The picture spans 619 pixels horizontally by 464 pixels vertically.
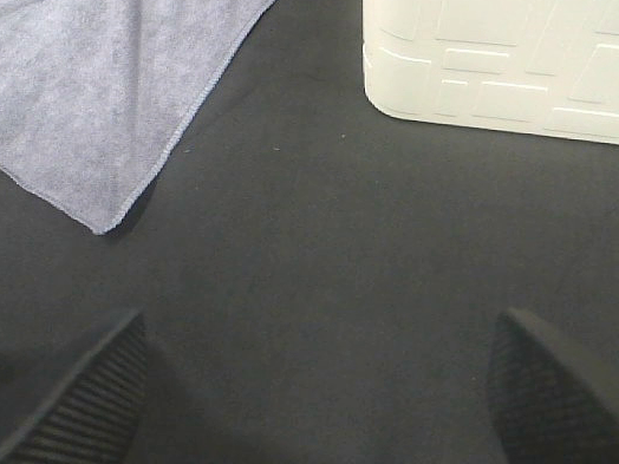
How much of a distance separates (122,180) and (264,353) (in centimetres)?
15.5

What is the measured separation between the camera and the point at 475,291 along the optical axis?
351mm

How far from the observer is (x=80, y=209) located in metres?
0.383

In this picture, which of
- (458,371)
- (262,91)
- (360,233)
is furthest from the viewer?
(262,91)

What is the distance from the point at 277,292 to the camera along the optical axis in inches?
13.90

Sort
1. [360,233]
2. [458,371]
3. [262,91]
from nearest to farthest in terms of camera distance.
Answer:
[458,371], [360,233], [262,91]

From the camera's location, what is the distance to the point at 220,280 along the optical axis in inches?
14.07

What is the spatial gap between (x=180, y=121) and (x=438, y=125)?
0.605ft

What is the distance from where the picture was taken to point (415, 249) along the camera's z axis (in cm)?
36.6

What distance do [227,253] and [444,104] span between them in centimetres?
17.4

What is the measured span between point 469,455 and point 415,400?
0.119 feet

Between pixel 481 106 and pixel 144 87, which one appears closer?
pixel 481 106

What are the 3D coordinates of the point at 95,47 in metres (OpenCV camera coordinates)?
(-0.167, -0.143, 0.457)

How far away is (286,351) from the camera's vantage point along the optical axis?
33.5 centimetres

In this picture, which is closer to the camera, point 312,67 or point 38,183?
point 38,183

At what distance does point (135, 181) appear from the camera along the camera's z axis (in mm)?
394

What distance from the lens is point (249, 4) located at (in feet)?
1.583

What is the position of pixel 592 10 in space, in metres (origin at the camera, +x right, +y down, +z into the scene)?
(0.147, -0.115, 0.301)

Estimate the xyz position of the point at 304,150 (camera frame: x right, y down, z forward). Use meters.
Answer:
(-0.004, -0.056, 0.406)

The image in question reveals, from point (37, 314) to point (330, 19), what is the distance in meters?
0.307

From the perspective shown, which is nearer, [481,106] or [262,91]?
[481,106]

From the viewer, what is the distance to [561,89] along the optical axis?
358 mm

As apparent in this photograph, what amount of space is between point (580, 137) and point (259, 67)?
0.236 m
